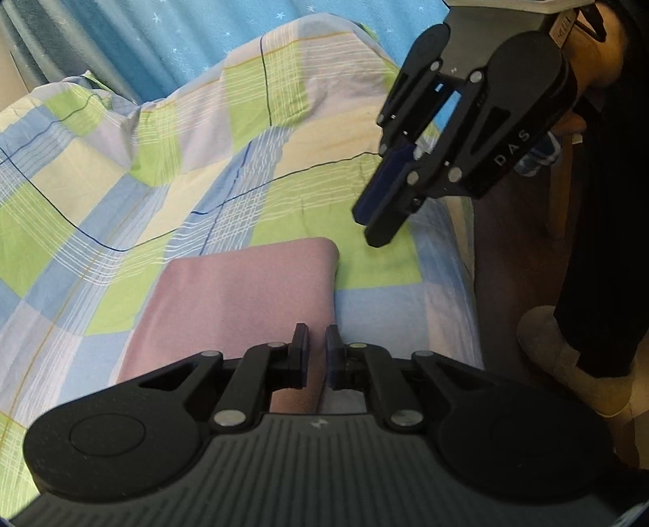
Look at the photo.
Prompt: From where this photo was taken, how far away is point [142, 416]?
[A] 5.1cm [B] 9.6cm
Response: A

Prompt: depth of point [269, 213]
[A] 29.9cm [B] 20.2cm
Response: A

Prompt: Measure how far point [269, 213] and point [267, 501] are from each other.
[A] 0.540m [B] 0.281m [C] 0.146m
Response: B

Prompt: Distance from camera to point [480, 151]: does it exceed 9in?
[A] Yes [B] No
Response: B

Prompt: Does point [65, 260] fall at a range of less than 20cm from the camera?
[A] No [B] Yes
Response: A

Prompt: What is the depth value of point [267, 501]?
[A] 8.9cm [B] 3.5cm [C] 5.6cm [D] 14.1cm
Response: B

